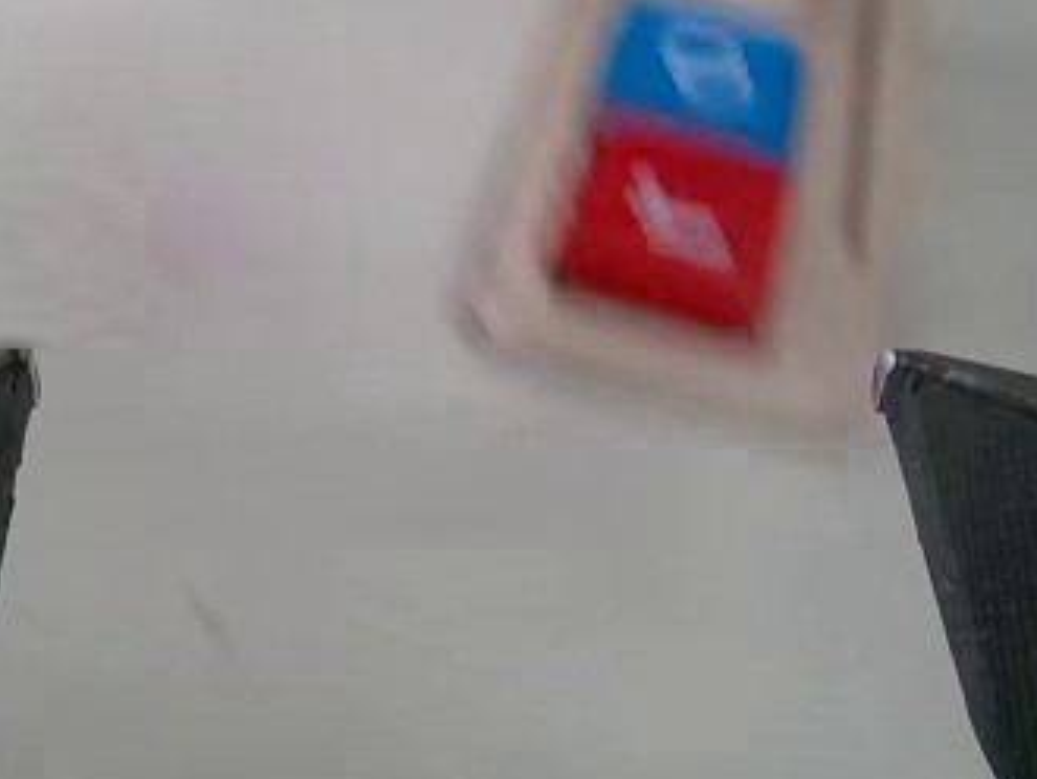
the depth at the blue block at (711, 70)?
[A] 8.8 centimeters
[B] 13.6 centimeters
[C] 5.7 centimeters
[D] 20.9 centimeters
D
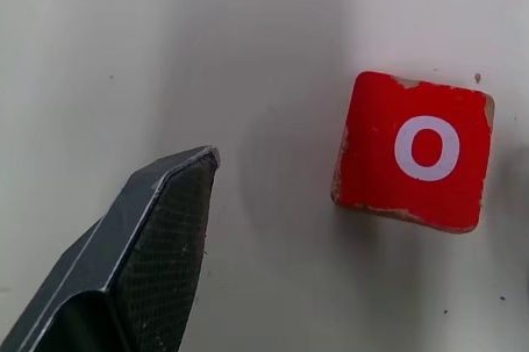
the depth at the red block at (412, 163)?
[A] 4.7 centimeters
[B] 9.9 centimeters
B
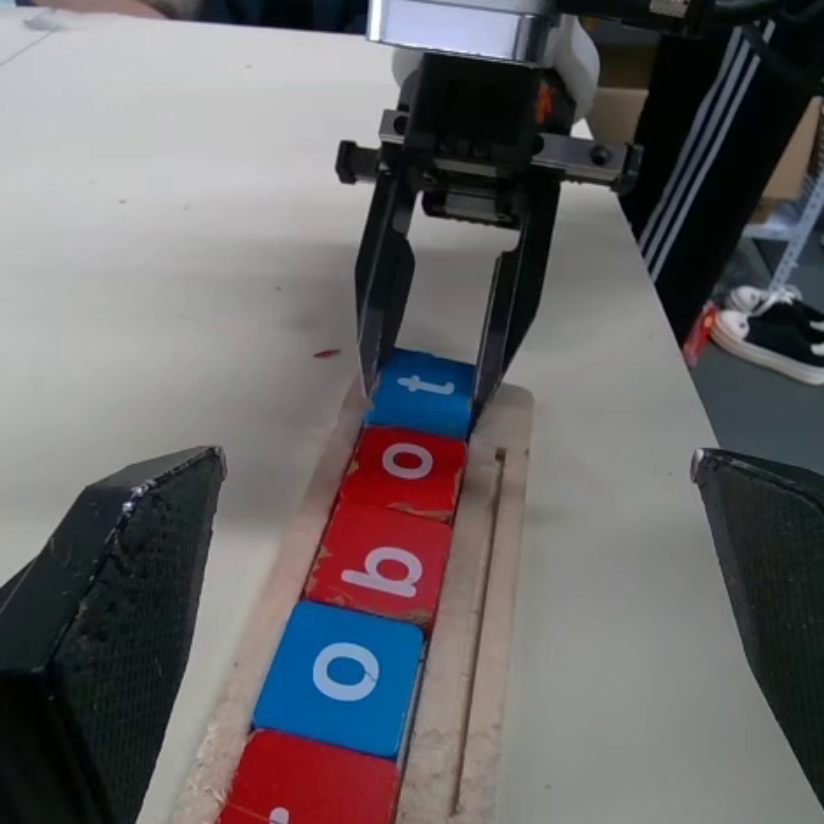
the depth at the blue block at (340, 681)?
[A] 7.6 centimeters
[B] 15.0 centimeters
B
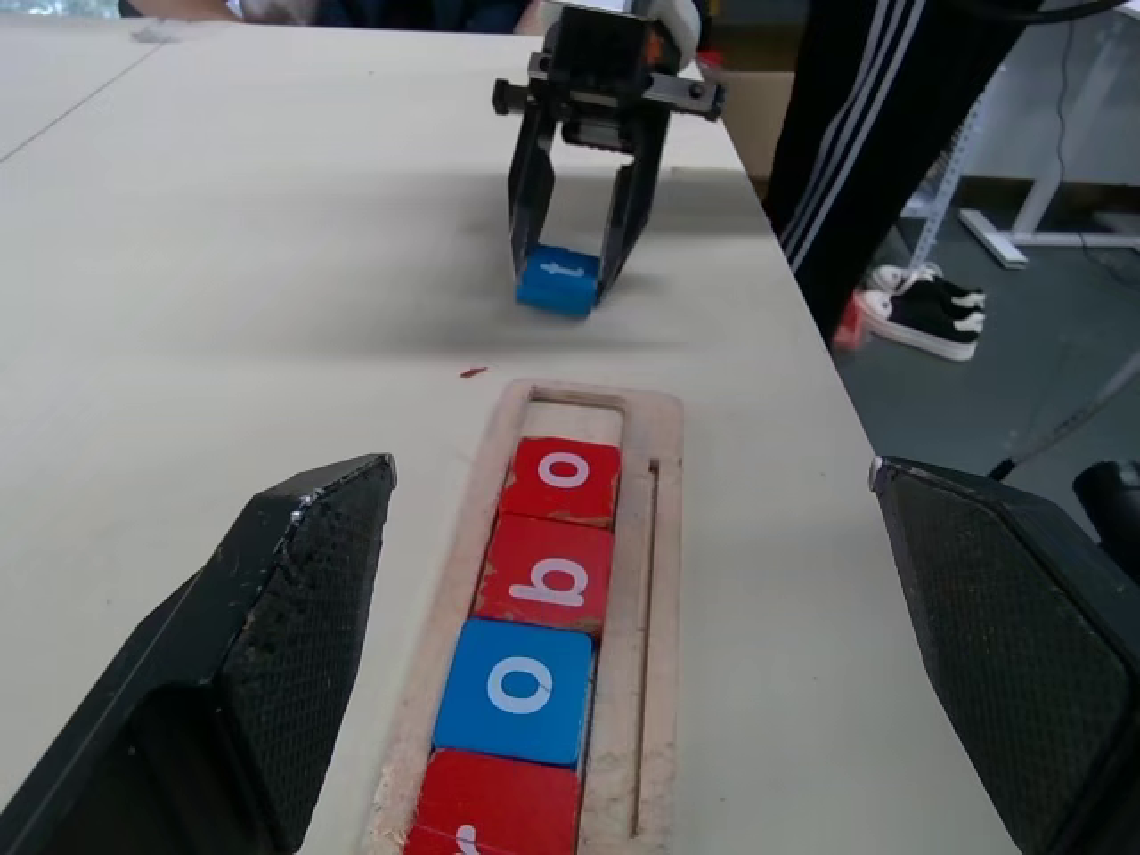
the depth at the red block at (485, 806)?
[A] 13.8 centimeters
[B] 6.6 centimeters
A
